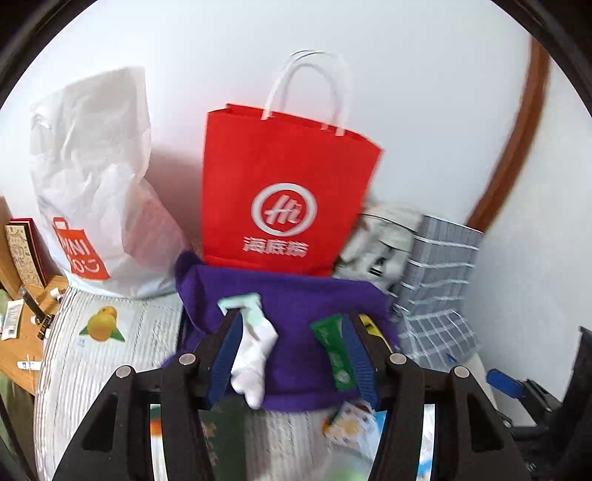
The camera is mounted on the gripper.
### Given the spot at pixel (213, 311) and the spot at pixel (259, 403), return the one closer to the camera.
The spot at pixel (259, 403).

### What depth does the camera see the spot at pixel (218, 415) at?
18.1 centimetres.

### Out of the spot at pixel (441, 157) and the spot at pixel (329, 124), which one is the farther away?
The spot at pixel (441, 157).

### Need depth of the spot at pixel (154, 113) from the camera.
26.2 centimetres.

